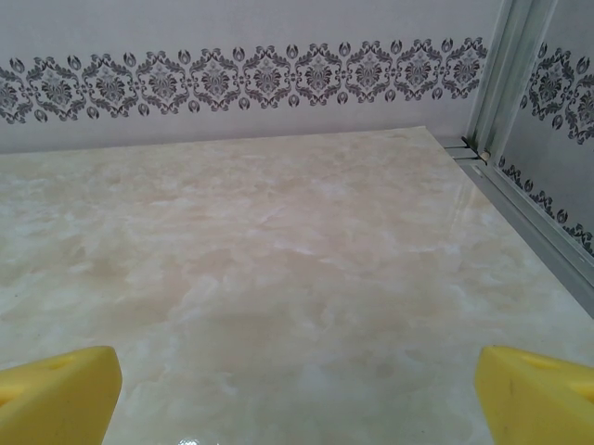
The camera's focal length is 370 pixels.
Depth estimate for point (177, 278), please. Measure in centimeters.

26.6

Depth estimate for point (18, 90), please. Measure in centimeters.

42.3

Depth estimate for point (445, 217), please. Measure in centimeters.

32.3

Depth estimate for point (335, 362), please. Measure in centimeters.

21.5

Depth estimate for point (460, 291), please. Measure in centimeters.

25.6

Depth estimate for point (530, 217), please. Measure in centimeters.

34.7

